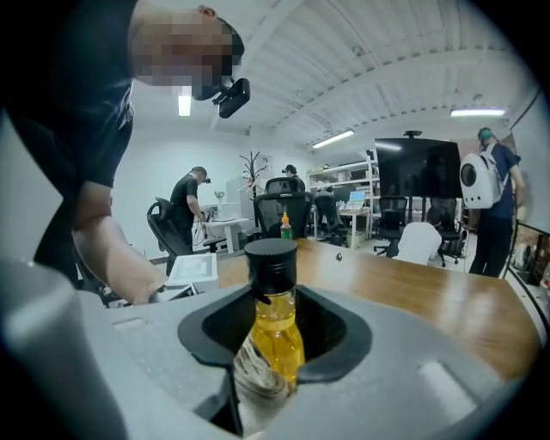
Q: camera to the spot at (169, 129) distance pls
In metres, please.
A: 1.94 m
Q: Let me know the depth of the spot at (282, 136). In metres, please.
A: 3.39 m
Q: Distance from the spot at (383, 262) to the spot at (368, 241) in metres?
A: 2.87 m
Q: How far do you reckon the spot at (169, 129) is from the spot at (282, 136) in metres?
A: 2.86 m
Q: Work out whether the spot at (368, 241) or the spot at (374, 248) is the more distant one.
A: the spot at (368, 241)
